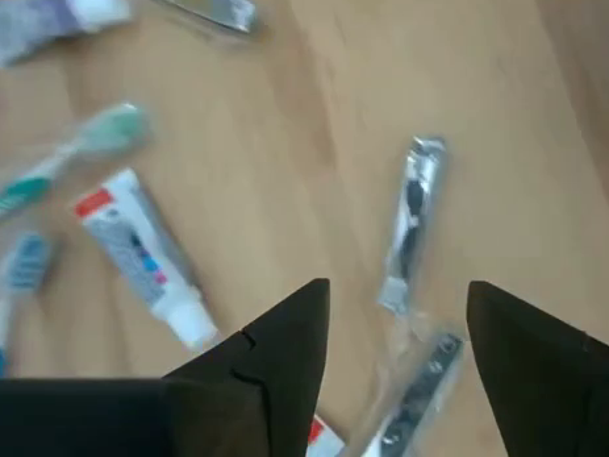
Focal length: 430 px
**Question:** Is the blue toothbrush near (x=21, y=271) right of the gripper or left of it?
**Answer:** left

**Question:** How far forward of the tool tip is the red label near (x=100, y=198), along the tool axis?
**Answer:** 4.5 in

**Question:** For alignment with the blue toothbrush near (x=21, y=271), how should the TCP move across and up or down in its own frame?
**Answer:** left by 7.8 in, down by 2.0 in

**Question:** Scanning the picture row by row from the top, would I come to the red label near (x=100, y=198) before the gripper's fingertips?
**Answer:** yes

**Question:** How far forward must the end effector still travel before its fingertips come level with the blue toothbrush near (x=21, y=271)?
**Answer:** 4.2 in

